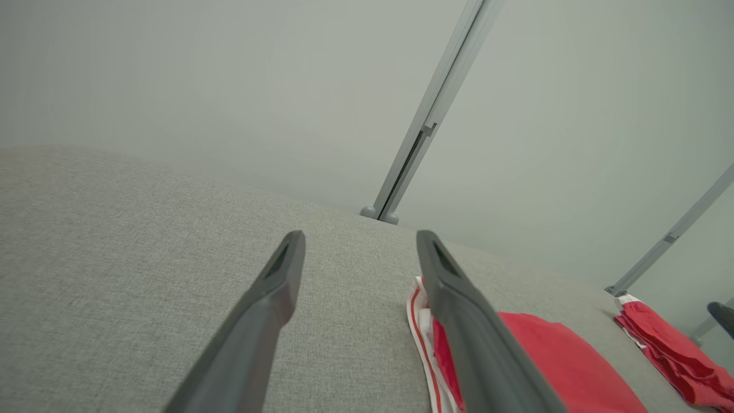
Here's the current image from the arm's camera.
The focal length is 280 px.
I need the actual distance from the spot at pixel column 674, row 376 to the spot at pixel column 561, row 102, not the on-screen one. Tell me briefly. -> About 60.6 centimetres apart.
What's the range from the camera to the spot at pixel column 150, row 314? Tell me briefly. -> It's roughly 17.9 centimetres from the lens.
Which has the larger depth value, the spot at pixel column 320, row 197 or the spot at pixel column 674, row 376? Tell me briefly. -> The more distant is the spot at pixel column 320, row 197.
